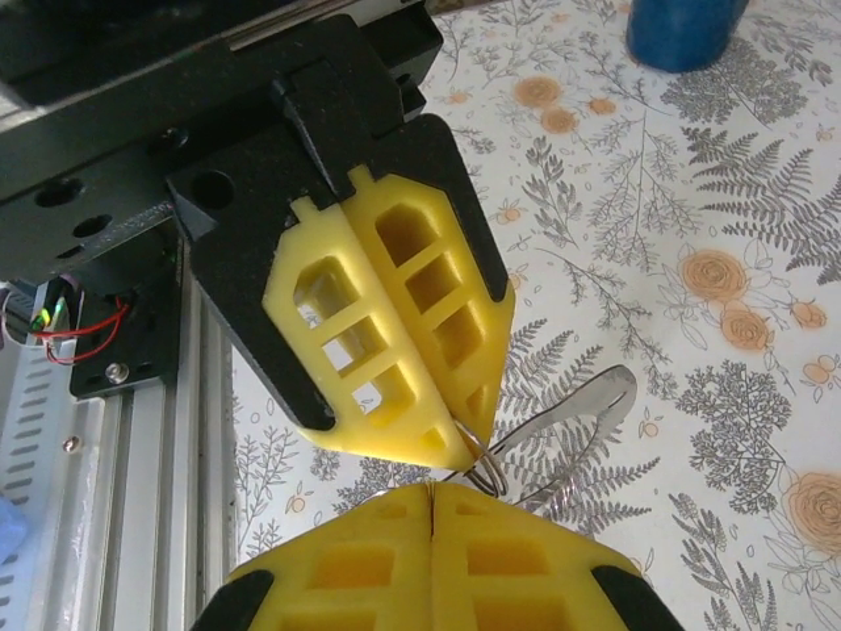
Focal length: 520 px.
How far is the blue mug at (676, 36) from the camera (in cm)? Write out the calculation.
Actual span ≈ 7.9 cm
Edge pixels: (626, 36), (729, 36)
Apparent span = 729 - 626 = 103 px
Depth = focal length · actual span / apparent span = 520 · 7.9 / 103 = 39.9 cm
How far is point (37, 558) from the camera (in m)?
0.29
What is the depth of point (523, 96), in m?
0.44
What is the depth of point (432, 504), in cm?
8.1
